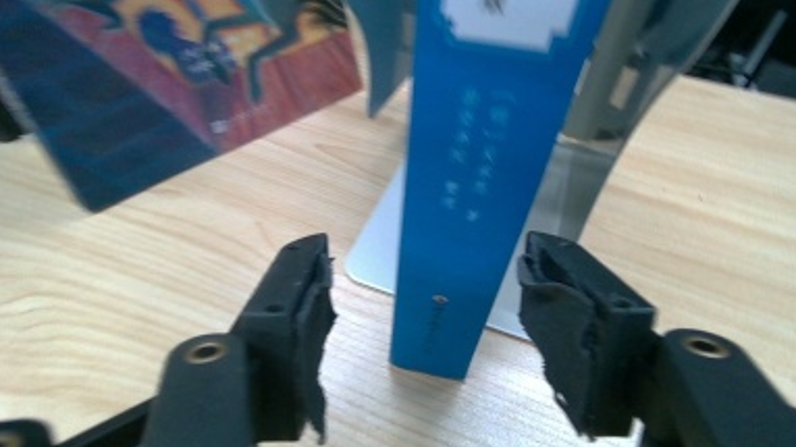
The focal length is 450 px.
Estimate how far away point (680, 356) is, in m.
0.062
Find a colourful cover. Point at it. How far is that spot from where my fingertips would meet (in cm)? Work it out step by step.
Where the fingertips would meet: pixel (425, 269), depth ~ 11.2 cm
Colourful cover: pixel (150, 73), depth ~ 19.8 cm
Forward = object depth - fingertip depth = 19.8 - 11.2 = 8.6 cm
Right of the fingertips ~ -11.4 cm
Down from the fingertips ~ -8.0 cm
Straight-line distance = sqrt(forward**2 + right**2 + down**2) = sqrt(8.6**2 + (-11.4)**2 + (-8.0)**2) = 16.4 cm
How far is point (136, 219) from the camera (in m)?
0.206
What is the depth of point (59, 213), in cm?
20.7
